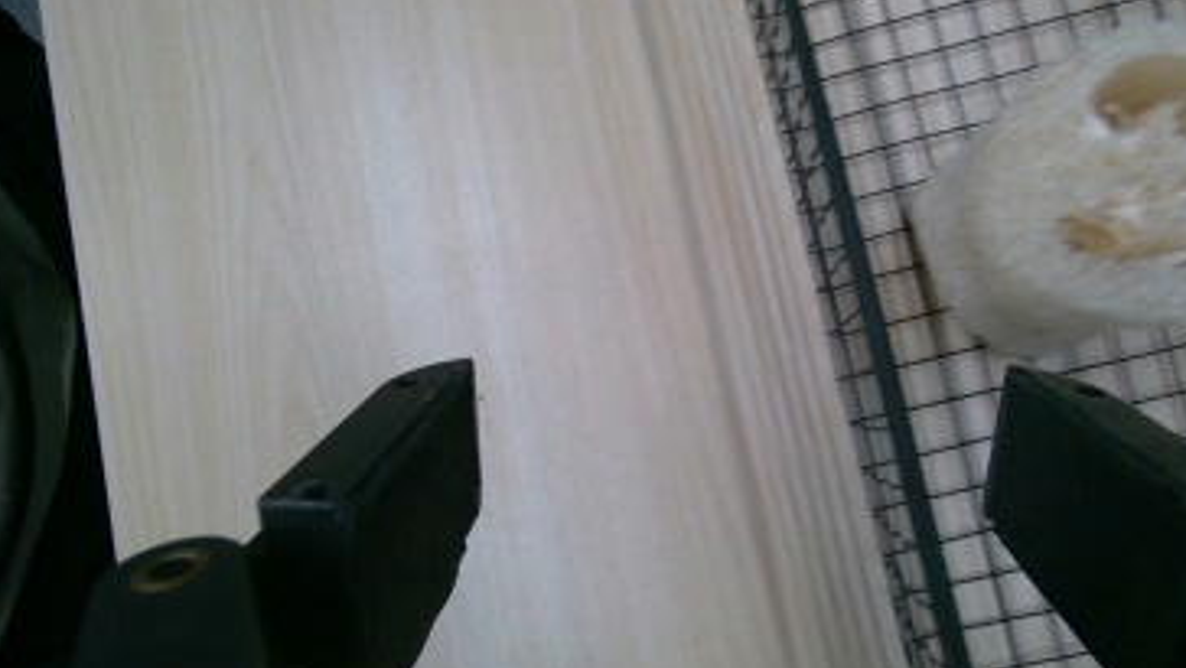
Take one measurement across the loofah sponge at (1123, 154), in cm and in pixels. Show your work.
True size: about 5.8 cm
Endpoints: (1094, 41), (1167, 325)
Size in pixels = sqrt((1167 - 1094)^2 + (325 - 41)^2) = 293 px
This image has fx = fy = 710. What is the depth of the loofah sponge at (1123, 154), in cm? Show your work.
Distance = focal length * true size / size in pixels = 710 * 5.8 / 293 = 14.1 cm
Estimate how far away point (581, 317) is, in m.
0.223
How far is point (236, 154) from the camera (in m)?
0.240
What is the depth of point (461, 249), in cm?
22.9
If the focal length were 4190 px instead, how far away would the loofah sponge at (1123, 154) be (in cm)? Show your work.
Distance = focal length * true size / size in pixels = 4190 * 5.8 / 293 = 82.9 cm
